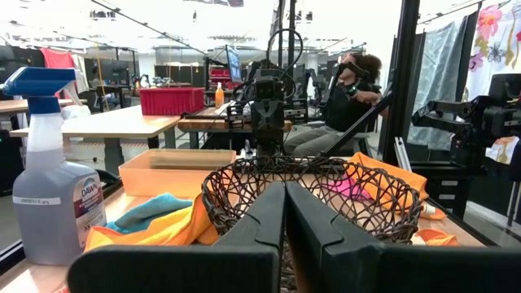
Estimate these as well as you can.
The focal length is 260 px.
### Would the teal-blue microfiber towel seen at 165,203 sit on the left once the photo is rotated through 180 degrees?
no

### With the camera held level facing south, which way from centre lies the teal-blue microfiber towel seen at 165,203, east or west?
east

